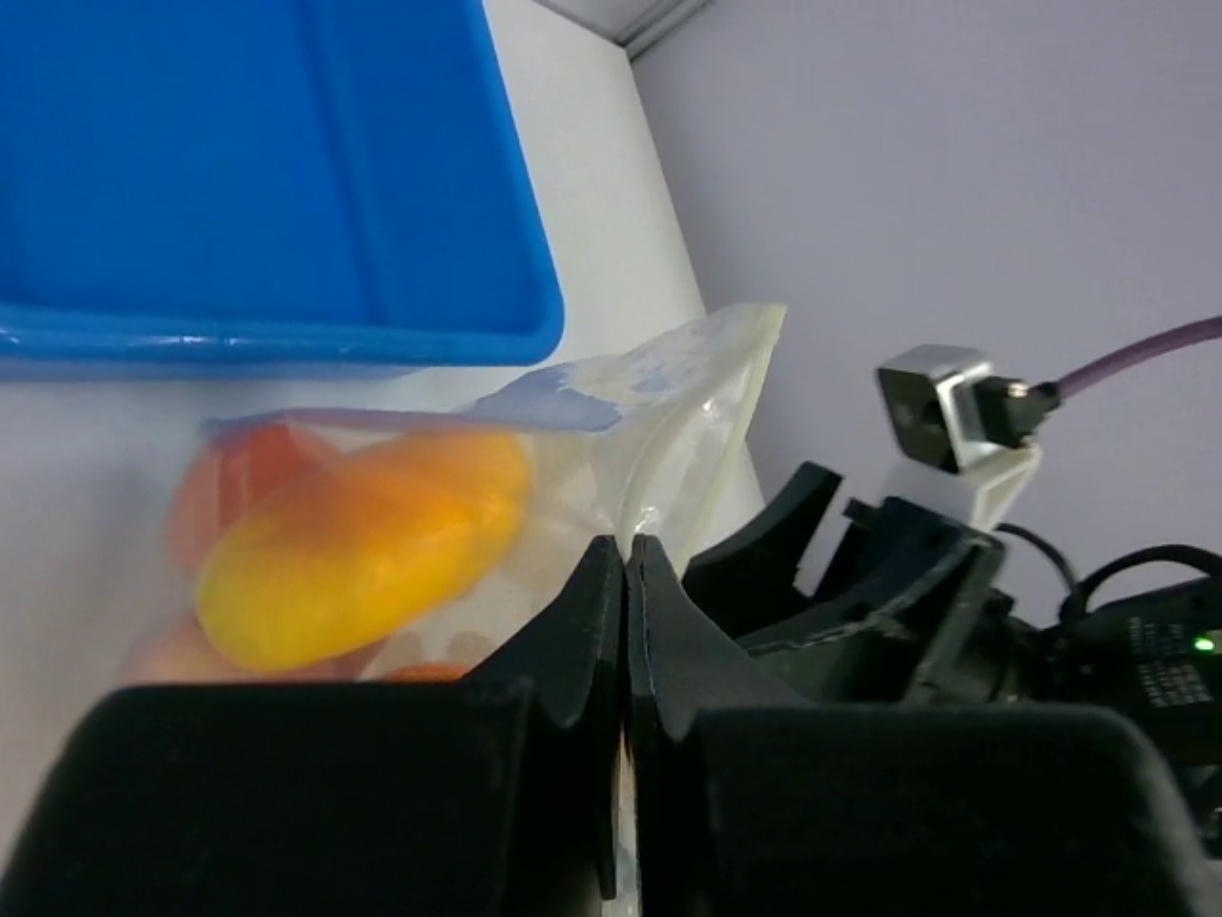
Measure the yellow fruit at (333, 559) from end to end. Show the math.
Physical size: about 12.1 cm
Edge pixels: (198, 619), (529, 474)
Apparent size = sqrt((529 - 198)^2 + (619 - 474)^2) = 361 px
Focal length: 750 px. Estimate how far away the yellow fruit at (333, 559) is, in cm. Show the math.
Depth = focal length * physical size / apparent size = 750 * 12.1 / 361 = 25.1 cm
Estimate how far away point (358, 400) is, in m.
0.47
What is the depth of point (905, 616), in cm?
22.8
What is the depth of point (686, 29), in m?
0.87
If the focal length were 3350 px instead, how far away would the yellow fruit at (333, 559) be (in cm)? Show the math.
Depth = focal length * physical size / apparent size = 3350 * 12.1 / 361 = 112.3 cm
